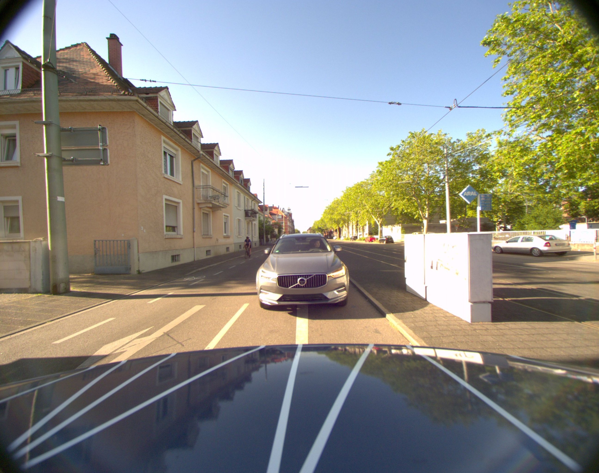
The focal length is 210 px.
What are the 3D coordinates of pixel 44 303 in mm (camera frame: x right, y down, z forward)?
(-6771, 1705, 5560)

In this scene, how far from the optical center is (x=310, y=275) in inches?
154

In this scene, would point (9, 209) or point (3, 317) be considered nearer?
point (3, 317)

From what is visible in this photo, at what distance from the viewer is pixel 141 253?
9471mm

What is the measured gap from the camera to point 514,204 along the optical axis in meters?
43.2

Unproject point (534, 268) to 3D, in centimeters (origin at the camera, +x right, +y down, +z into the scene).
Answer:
(986, 124, 886)

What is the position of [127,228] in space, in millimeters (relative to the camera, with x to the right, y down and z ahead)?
(-7626, -440, 9256)

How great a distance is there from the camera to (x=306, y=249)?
7.37 metres

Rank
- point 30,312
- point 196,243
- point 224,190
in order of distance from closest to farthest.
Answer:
point 30,312 → point 196,243 → point 224,190

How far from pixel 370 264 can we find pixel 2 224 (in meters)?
17.3

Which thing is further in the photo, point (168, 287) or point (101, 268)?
point (101, 268)

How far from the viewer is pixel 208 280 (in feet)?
28.3

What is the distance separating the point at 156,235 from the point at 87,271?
9.76ft

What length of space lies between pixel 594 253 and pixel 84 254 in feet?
83.4

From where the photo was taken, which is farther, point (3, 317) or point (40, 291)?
point (40, 291)

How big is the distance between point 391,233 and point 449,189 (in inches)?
857

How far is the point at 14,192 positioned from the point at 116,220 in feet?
15.2

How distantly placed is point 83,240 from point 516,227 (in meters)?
38.4

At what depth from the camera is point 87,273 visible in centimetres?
924

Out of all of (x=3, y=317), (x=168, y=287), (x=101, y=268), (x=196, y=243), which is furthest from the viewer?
(x=196, y=243)

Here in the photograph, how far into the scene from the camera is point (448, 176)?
80.5 feet

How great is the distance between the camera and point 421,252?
175 inches

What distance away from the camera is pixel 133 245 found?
29.7 feet
